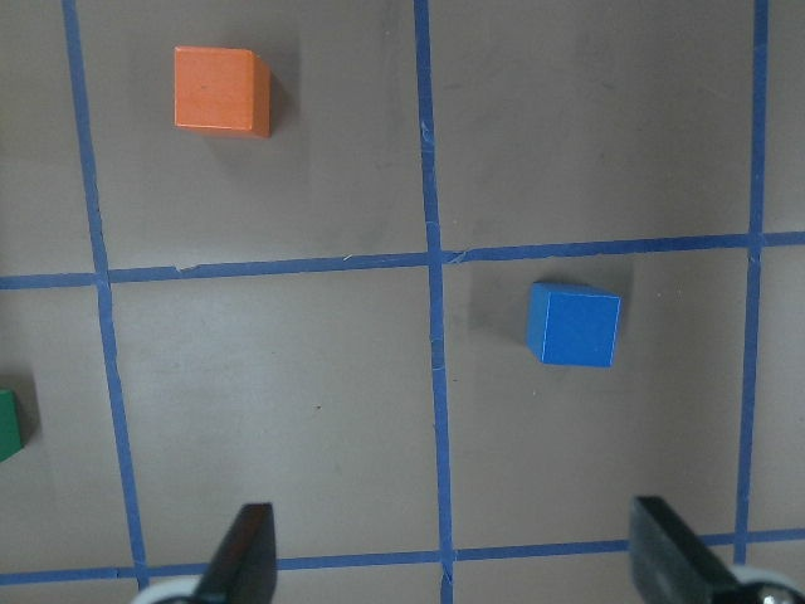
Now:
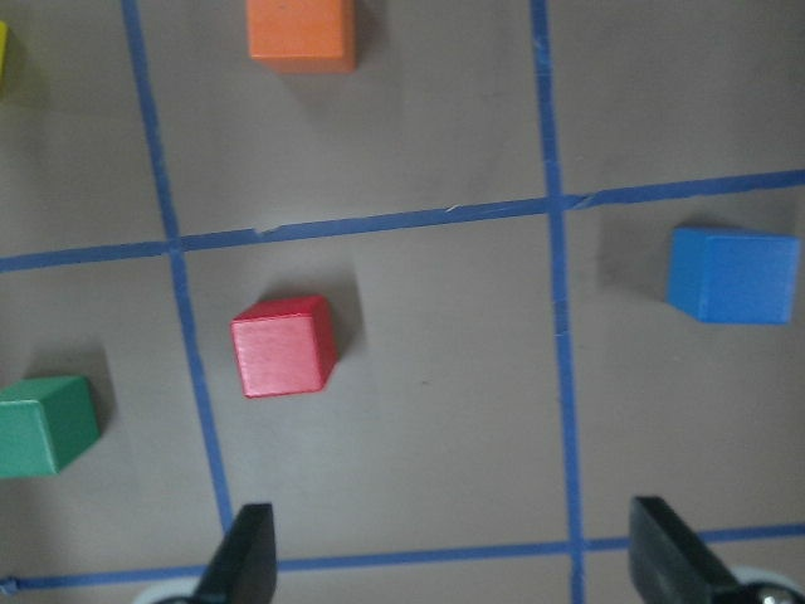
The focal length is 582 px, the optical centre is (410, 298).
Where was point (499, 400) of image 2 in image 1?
[385, 425]
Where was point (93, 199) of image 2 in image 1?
[31, 232]
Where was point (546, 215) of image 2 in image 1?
[427, 267]
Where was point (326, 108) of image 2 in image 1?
[242, 167]
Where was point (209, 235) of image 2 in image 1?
[134, 270]
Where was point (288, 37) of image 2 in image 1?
[207, 111]
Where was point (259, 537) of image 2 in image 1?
on the gripper
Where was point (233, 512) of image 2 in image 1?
[141, 520]
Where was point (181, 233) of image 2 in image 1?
[109, 267]
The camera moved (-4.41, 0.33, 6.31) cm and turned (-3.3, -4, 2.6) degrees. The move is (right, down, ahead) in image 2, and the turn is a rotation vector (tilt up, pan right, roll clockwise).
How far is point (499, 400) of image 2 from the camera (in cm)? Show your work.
Match in image 1: (385, 425)
Lens distortion: small
Corrected for the turn = (385, 425) rotated by (3.3, 4, -2.6) degrees = (431, 390)
Disparity in x = 431 - 499 = -68 px
Pixels from centre = 431 - 410 = 21 px
Depth = (focal length · move right - pixels from centre · move ahead) / disparity = (582 · (-4.41) - 21 · 6.31) / (-68) = (-2566.62 - 132.51) / (-68) = -2699.13 / (-68) = 39.7 cm
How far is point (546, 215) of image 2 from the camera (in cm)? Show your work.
Match in image 1: (427, 267)
Lens distortion: small
Corrected for the turn = (427, 267) rotated by (3.3, 4, -2.6) degrees = (466, 231)
Disparity in x = 466 - 546 = -80 px
Pixels from centre = 466 - 410 = 56 px
Depth = (focal length · move right - pixels from centre · move ahead) / disparity = (582 · (-4.41) - 56 · 6.31) / (-80) = (-2566.62 - 353.36) / (-80) = -2919.98 / (-80) = 36.5 cm
